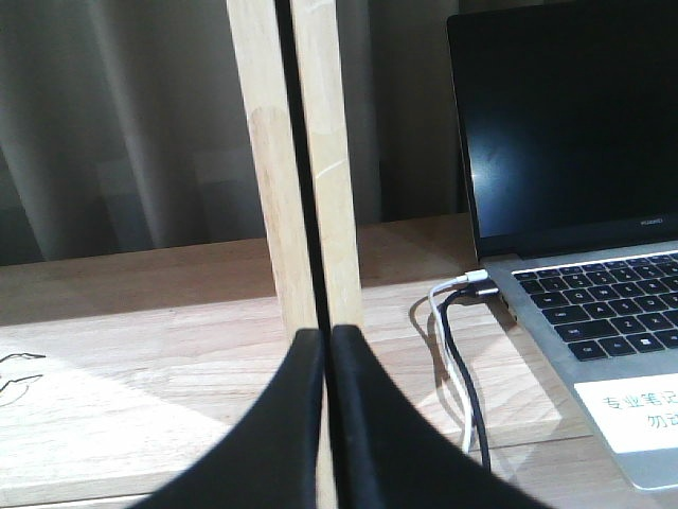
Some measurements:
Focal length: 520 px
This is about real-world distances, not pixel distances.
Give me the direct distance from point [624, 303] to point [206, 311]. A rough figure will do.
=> 325 mm
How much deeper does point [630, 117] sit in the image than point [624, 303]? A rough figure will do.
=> 81 mm
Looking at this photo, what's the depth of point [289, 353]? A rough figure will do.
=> 102 mm
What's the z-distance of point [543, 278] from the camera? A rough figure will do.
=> 418 mm
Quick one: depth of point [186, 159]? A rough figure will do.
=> 622 mm
